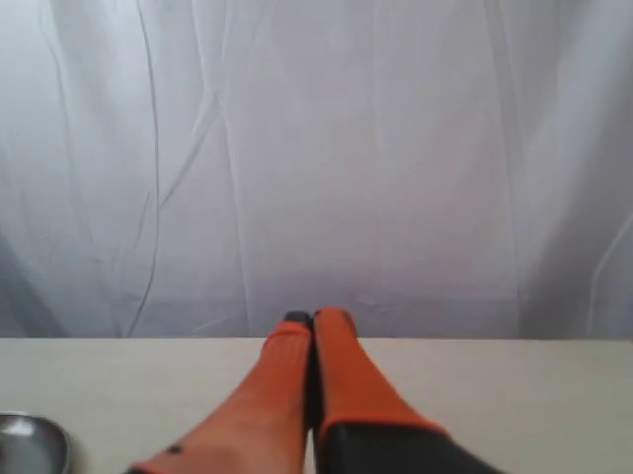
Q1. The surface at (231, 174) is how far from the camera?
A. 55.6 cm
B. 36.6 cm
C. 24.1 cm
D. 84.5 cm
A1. D

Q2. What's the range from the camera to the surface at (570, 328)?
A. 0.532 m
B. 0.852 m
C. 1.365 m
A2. B

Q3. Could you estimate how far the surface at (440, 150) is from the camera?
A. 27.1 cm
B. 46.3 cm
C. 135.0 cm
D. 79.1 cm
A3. D

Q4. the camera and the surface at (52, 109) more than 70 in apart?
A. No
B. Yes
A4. A

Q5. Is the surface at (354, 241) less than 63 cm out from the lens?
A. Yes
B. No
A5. B

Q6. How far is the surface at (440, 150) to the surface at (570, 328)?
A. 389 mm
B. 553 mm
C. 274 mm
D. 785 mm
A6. A

